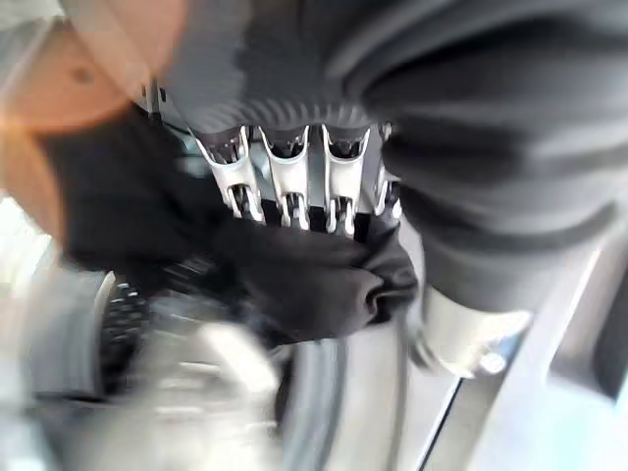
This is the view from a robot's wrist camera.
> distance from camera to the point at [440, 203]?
Maybe 6.2 cm.
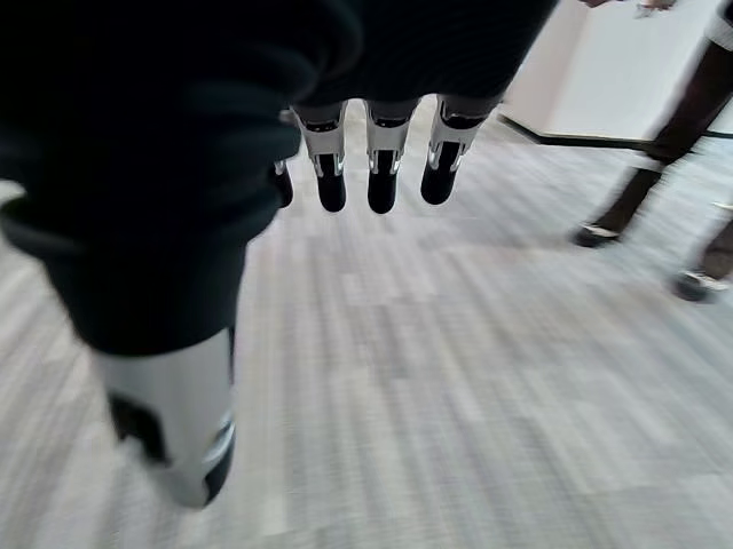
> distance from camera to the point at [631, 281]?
Maybe 99.9 cm.
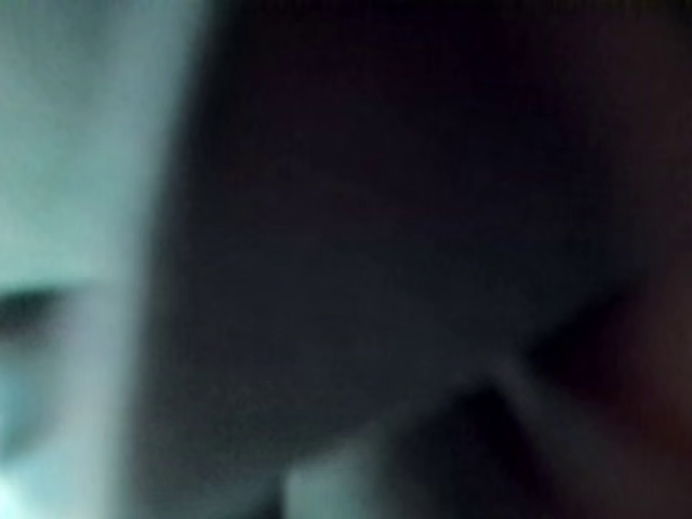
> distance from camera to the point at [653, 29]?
Maybe 6.8 cm.
